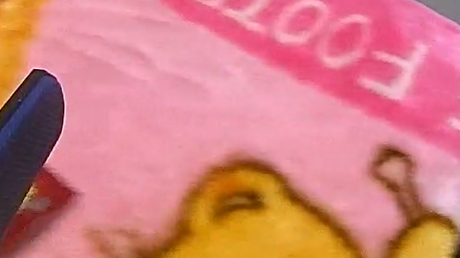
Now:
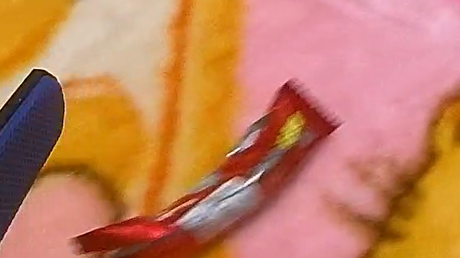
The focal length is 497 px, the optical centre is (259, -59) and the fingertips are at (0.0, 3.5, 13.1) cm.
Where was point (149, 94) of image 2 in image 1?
out of view
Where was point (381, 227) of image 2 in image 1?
out of view
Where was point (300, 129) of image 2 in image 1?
[34, 195]
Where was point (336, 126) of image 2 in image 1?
[76, 194]
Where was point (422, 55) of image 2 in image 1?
[197, 120]
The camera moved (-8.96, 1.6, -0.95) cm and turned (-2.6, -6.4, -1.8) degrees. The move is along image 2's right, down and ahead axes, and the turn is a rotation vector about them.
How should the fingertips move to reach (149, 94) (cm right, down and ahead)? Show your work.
In image 1: out of view, so can't triangulate
Estimated depth ≈ 20.4 cm
Right of the camera ≈ -4.8 cm
Down from the camera ≈ 6.6 cm
Offset = (right, down, depth) - fingertips = (-4.8, 6.6, 20.4) - (0.0, 3.5, 13.1) = (-4.8, 3.1, 7.3) cm
Between the fingers? no
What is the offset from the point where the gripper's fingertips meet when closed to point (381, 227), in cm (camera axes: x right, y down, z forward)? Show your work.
In image 1: out of view, so can't triangulate
Estimated depth ≈ 16.3 cm
Right of the camera ≈ 4.7 cm
Down from the camera ≈ 11.0 cm
Offset = (right, down, depth) - fingertips = (4.7, 11.0, 16.3) - (0.0, 3.5, 13.1) = (4.7, 7.5, 3.2) cm
Between the fingers? no
